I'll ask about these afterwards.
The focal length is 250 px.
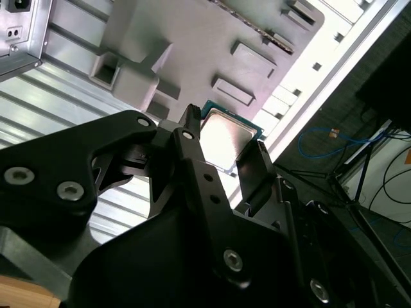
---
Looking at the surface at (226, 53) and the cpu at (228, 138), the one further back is the surface at (226, 53).
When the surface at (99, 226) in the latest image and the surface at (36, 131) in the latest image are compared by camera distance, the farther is the surface at (99, 226) in the latest image.
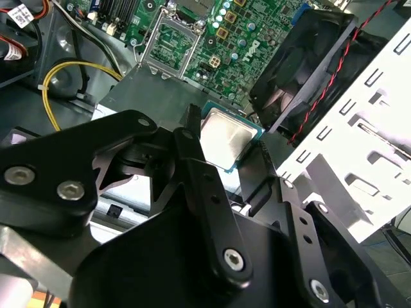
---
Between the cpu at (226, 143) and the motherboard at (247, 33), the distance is 0.192m.
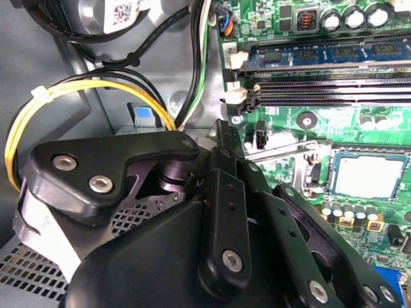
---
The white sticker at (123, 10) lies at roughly 0.069m from the camera.
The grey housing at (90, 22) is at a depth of 0.168m.
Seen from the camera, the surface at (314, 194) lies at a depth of 0.185m.
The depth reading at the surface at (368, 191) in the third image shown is 0.164m.
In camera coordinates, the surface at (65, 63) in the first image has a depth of 0.323m.
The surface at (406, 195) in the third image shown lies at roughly 0.165m from the camera.
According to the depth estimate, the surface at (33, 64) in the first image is 0.301m from the camera.
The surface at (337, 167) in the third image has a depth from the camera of 0.162m.
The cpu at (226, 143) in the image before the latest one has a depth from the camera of 0.148m.
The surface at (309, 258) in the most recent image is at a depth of 0.076m.
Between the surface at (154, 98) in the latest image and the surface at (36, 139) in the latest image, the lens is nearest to the surface at (154, 98) in the latest image.
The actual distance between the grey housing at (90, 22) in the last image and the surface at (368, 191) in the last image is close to 0.215m.
